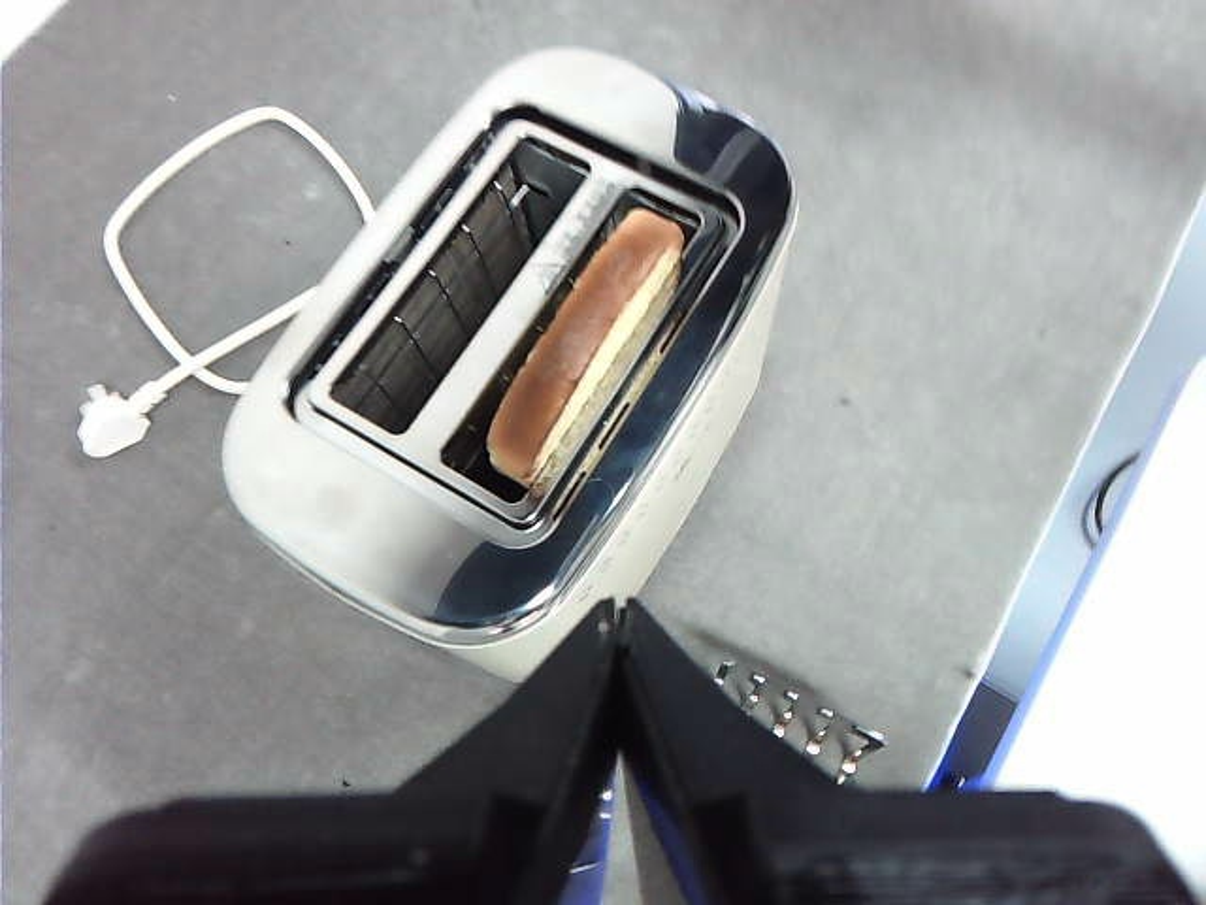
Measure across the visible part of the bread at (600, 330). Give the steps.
True span ≈ 10.4 cm
Opposite edges: (506, 476), (671, 221)
Span in the image = sqrt((671 - 506)^2 + (476 - 221)^2) = 304 px
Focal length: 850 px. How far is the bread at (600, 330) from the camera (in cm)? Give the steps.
Depth = focal length * true span / span in the image = 850 * 10.4 / 304 = 29.1 cm
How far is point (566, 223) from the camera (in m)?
0.350
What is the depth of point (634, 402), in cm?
32.1
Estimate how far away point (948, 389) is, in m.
0.508
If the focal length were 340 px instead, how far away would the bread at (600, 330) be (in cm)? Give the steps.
Depth = focal length * true span / span in the image = 340 * 10.4 / 304 = 11.6 cm
